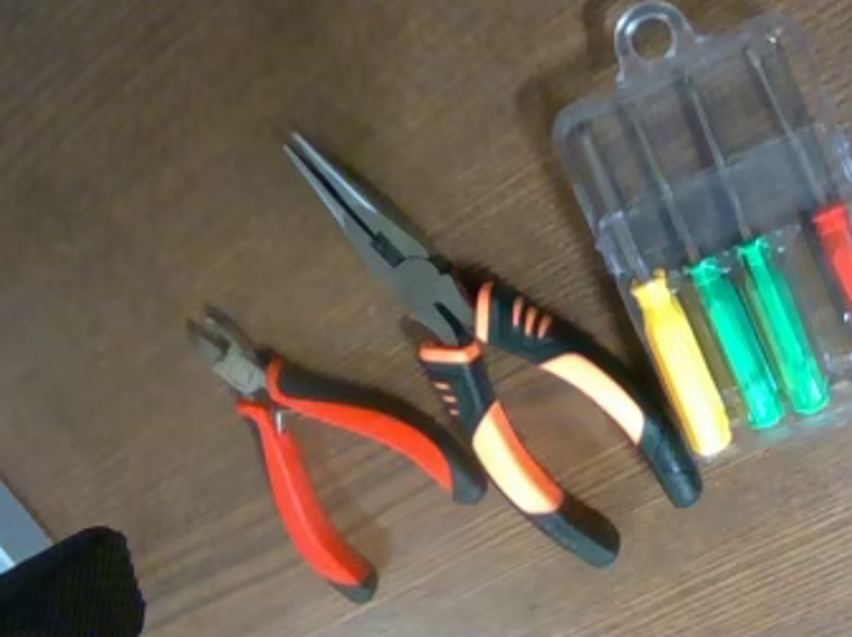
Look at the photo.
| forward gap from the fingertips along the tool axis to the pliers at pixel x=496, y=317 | 15 cm. |
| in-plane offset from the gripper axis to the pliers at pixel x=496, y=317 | 1 cm to the left, 4 cm down. |
